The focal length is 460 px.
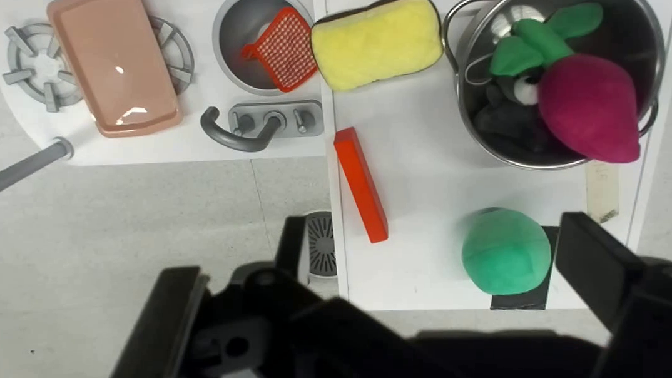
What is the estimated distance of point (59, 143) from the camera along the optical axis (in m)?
0.785

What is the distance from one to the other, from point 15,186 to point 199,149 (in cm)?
88.2

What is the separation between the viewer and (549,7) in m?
0.295

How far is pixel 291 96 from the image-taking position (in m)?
0.742

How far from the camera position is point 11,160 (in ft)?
4.302

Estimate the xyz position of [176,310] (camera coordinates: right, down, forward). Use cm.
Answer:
(-3.5, 2.6, 10.1)

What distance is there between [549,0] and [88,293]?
156.8cm

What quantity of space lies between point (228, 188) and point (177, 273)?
1.205 m

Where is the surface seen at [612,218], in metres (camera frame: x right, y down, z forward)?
(0.224, 0.024, 0.365)

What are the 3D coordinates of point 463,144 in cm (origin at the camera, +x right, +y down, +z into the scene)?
(9.9, -3.5, 35.4)

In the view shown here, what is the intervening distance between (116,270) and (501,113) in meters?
1.400

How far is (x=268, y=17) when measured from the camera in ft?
2.341

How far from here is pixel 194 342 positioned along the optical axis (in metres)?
0.099

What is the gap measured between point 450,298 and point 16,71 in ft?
2.425

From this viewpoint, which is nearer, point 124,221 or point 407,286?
point 407,286

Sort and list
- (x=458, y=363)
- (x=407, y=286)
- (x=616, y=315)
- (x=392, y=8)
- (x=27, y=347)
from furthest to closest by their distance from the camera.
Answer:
1. (x=27, y=347)
2. (x=407, y=286)
3. (x=392, y=8)
4. (x=616, y=315)
5. (x=458, y=363)

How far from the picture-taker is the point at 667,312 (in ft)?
0.298

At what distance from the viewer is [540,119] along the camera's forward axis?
31.0 cm

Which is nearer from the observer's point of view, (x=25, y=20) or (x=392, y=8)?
(x=392, y=8)

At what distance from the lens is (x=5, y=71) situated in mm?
738

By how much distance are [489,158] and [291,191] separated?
952 mm

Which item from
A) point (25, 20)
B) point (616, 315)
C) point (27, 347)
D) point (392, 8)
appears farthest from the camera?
point (27, 347)

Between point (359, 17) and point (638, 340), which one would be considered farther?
point (359, 17)
